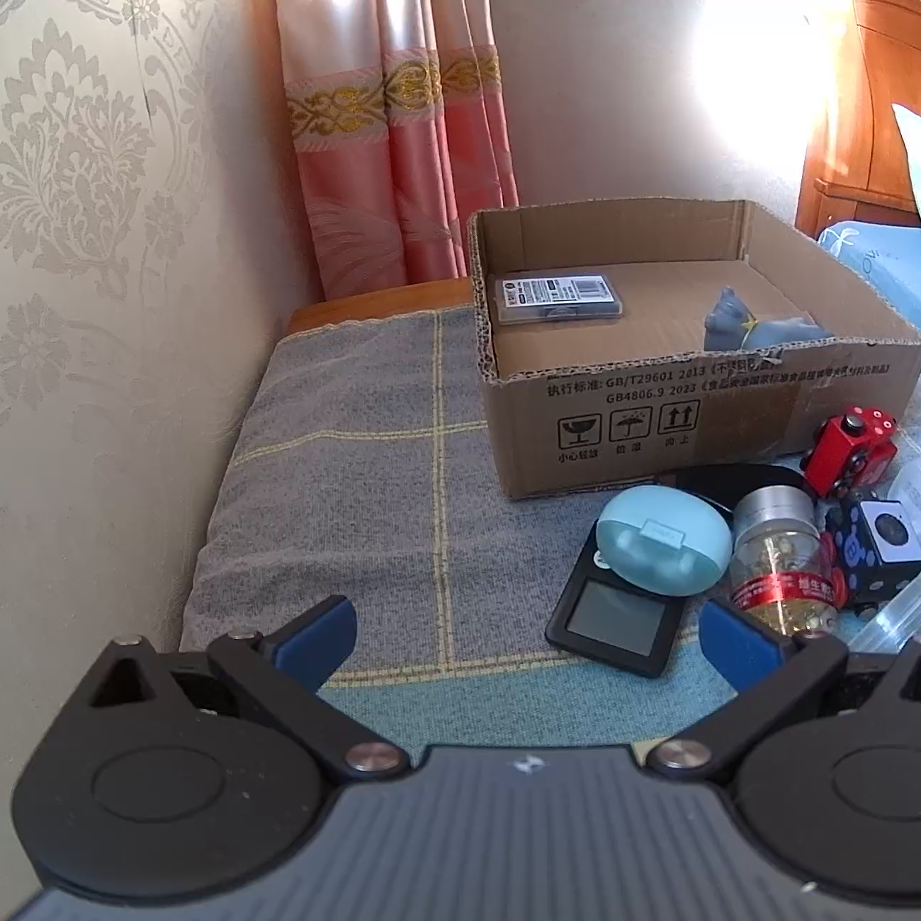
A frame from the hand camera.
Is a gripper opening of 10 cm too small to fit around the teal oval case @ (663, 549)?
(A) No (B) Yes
A

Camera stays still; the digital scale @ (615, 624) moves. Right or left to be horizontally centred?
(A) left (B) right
A

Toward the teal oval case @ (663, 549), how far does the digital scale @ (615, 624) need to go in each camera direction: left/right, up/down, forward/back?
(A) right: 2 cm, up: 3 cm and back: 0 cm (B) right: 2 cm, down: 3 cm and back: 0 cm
A

